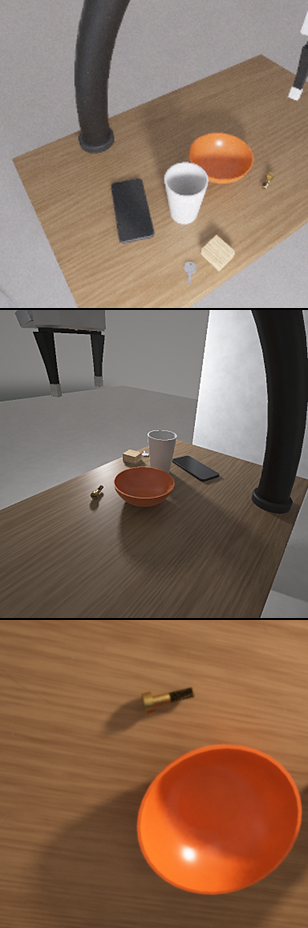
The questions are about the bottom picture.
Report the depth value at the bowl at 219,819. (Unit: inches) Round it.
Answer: Roughly 16 inches from the viewpoint.
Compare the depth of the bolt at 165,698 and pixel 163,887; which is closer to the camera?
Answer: The bolt at 165,698 is closest.
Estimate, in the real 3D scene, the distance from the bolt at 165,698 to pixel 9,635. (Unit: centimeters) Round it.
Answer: It comes to 14 centimeters.
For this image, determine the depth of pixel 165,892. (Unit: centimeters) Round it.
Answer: Around 42 centimeters.
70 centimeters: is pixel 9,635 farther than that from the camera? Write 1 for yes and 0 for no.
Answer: 0
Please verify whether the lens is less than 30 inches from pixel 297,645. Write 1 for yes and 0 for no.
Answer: 1
